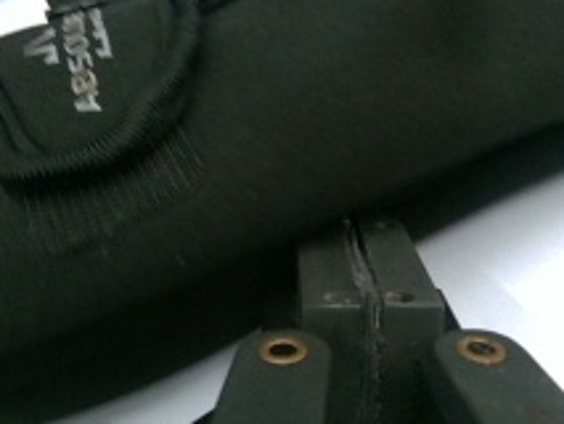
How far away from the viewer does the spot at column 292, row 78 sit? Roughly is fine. It's about 4 inches away.
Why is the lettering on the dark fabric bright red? The lettering isn't bright red; it is a pale, whitish grey.
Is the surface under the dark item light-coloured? Yes, the surface beneath it is white or very pale.
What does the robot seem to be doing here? Handling a dark fabric item
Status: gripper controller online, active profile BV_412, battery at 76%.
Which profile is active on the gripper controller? The active profile is BV_412.
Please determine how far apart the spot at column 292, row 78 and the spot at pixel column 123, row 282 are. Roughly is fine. My estimate is 2 inches.
